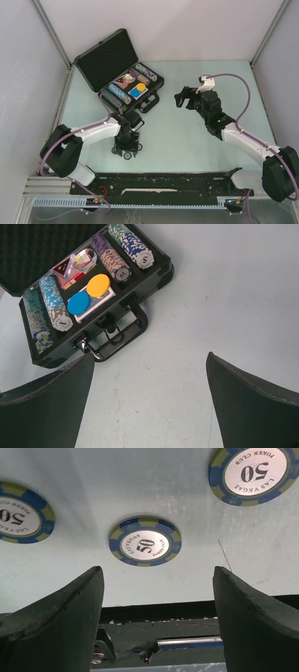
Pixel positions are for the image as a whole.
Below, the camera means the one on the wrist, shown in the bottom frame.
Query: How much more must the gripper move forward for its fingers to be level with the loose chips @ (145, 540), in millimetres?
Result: Roughly 14 millimetres
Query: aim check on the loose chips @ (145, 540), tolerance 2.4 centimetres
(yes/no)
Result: Yes
